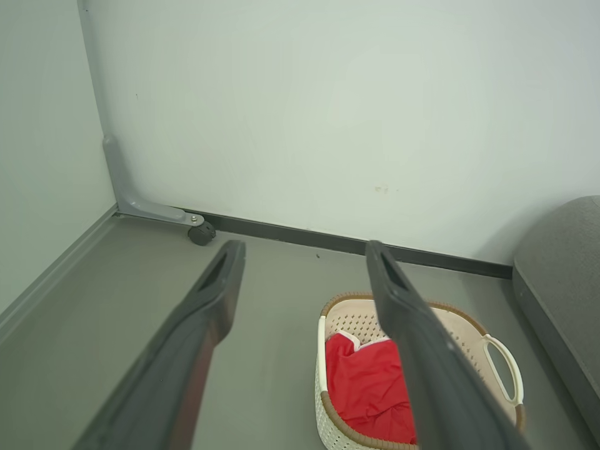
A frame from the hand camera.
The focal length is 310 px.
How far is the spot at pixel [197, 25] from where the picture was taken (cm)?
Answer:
55.5
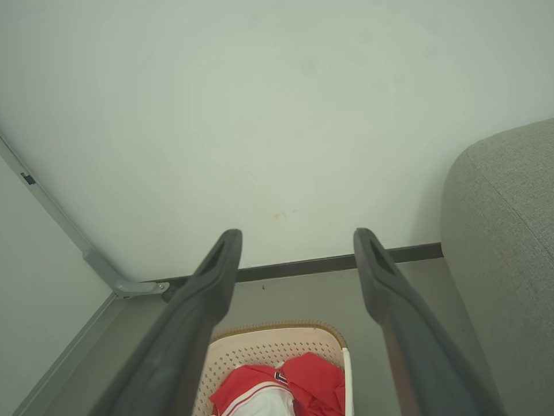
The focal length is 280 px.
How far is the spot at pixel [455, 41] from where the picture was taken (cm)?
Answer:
43.8
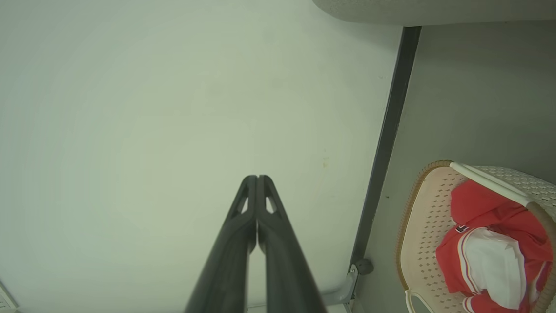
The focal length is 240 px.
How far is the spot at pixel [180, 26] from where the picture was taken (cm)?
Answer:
50.6
